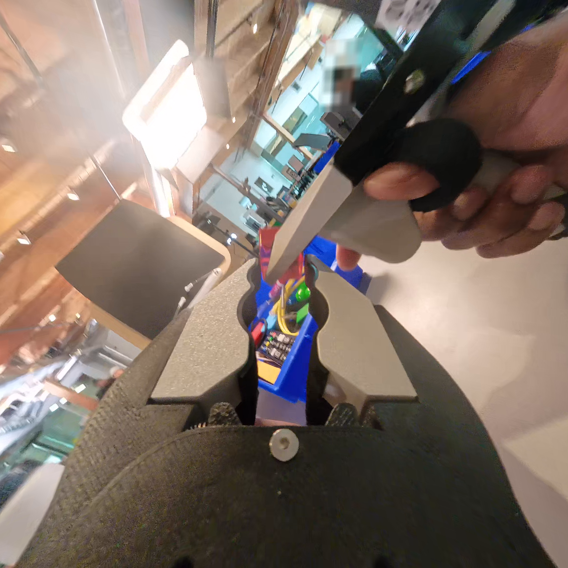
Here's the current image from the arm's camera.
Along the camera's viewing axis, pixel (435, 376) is 0.068 m out.
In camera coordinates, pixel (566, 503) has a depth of 0.094 m.
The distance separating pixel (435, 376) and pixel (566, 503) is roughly 0.095 m.
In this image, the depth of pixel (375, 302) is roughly 0.269 m.
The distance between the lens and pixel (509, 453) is 0.115 m.
